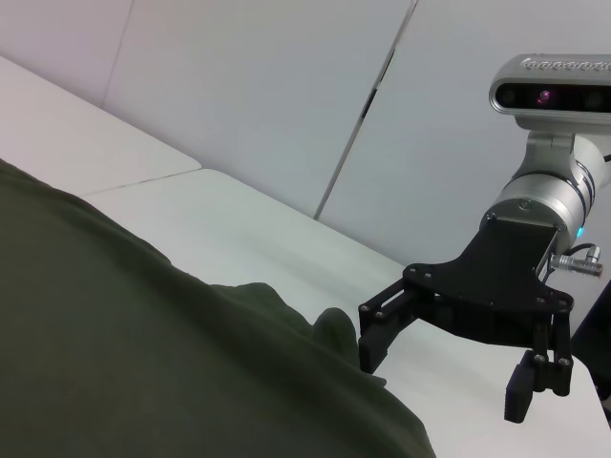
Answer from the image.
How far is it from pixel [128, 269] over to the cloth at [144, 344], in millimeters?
96 mm
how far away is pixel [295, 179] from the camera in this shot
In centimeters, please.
83.1 cm
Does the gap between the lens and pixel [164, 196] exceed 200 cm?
no
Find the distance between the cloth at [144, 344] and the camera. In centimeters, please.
40.6 cm
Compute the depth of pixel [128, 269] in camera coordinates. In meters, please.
0.483 m
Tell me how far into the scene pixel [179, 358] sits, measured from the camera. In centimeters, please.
40.7 cm
